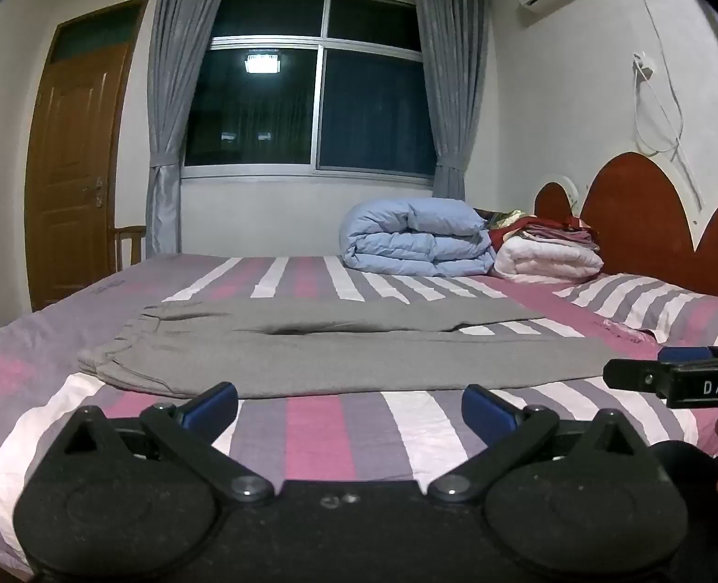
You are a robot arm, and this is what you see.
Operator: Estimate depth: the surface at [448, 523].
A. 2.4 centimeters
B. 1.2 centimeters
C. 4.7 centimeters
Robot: C. 4.7 centimeters
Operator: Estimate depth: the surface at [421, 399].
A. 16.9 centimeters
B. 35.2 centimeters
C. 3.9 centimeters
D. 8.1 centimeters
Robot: B. 35.2 centimeters
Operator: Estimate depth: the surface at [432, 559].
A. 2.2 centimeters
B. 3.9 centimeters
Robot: B. 3.9 centimeters
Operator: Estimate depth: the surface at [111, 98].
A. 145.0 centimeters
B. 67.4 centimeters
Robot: A. 145.0 centimeters
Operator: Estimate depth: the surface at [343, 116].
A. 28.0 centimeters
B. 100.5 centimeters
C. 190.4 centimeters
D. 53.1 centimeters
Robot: C. 190.4 centimeters
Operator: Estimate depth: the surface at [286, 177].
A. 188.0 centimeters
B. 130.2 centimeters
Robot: A. 188.0 centimeters
